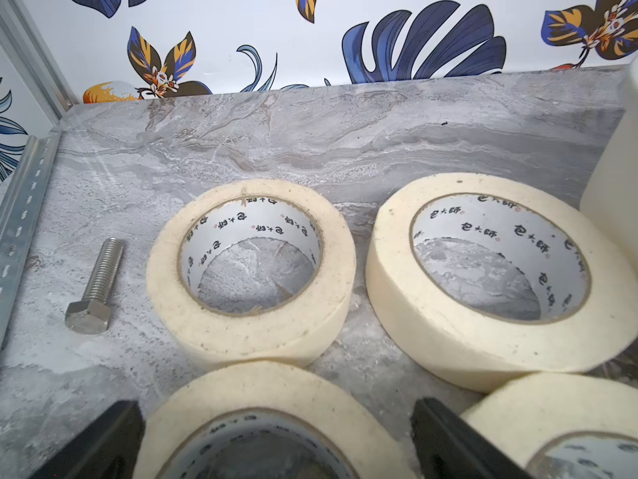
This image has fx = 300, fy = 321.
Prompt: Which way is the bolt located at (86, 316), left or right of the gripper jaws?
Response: left

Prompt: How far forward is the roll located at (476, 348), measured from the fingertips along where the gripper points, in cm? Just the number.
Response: 2.9

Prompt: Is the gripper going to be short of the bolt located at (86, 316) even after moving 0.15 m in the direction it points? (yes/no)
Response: no

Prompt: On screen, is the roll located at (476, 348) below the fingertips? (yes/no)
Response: no

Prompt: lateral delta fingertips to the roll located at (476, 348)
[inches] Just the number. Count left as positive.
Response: -3.2

